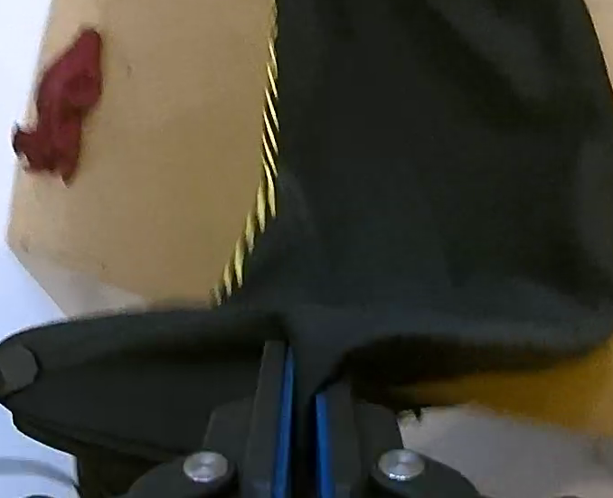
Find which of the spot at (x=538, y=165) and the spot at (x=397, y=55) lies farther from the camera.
The spot at (x=397, y=55).

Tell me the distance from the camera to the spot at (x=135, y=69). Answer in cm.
51.9 cm.

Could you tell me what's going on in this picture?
A gripper with blue-lined jaws is holding a piece of black fabric with a gold twisted trim, above a tan surface where a small crumpled dark red item lies.

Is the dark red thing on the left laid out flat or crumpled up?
It is crumpled up.

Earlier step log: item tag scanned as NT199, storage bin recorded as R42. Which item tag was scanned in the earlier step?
The item tag scanned was NT199.

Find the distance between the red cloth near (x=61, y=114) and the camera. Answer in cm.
60.1 cm.

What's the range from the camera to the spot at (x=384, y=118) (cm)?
26.2 cm.

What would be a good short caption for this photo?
A robot gripper grasping black fabric edged with gold cord.

